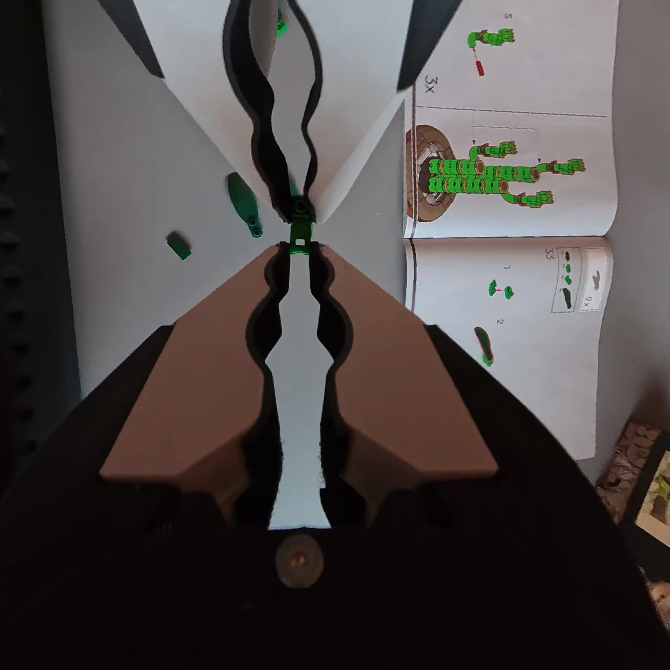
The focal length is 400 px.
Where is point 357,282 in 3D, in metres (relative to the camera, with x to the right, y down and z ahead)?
(0.006, -0.015, 0.110)

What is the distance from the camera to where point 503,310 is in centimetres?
33.5

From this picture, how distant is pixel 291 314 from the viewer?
29.9cm

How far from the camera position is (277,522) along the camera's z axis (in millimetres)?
333

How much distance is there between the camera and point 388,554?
0.056 metres

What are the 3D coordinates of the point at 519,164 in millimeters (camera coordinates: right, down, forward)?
(142, -135, 310)

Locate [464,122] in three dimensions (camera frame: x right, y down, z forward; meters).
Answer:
(0.098, -0.164, 0.296)

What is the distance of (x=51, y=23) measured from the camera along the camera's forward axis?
0.220 m

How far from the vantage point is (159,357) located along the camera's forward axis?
8.5 centimetres

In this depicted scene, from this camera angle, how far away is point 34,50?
0.211 m

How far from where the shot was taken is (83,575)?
51 millimetres

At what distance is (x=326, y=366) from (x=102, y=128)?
0.230 m

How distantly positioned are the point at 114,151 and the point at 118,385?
239 millimetres

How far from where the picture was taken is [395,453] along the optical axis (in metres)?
0.071

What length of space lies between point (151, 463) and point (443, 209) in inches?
11.22

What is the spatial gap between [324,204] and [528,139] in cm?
26.1
